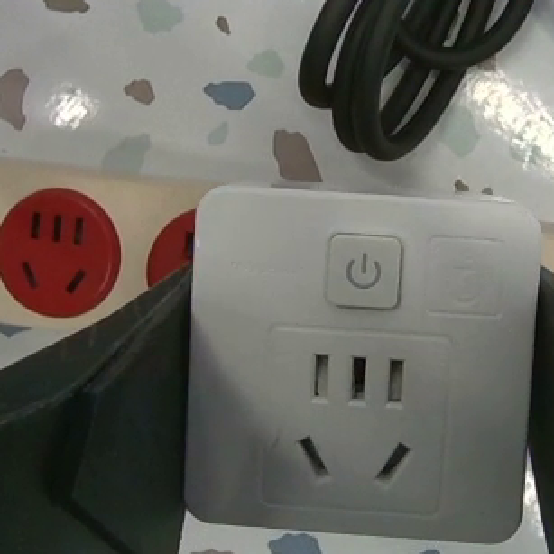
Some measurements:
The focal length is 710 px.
Could you tell me the width of the white square adapter plug @ 363,349, in cm? Format: JSON
Answer:
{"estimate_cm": 5.7}
What distance is the white square adapter plug @ 363,349 from the camera at, in cm? Format: JSON
Answer:
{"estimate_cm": 11.8}
